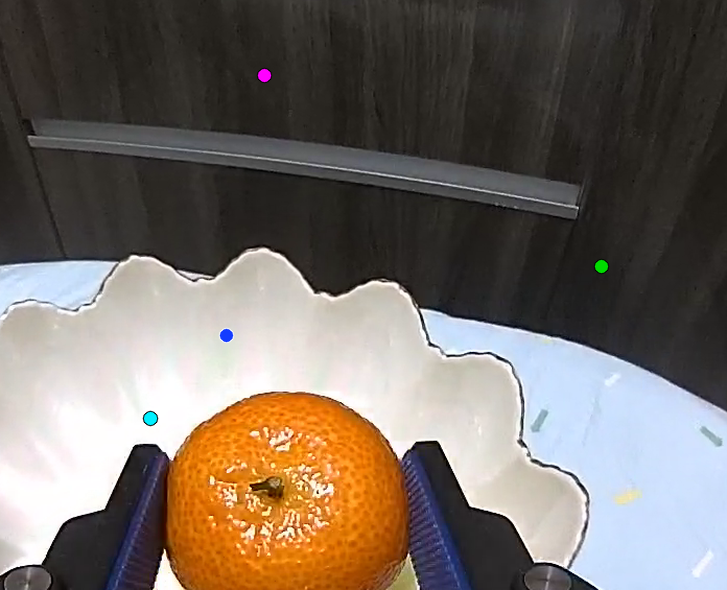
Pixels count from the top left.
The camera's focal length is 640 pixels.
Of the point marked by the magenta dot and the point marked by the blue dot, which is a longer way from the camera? point marked by the magenta dot
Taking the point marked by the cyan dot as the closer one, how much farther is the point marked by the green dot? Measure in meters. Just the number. 0.315
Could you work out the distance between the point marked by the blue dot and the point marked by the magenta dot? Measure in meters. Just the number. 0.322
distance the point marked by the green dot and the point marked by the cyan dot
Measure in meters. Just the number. 0.472
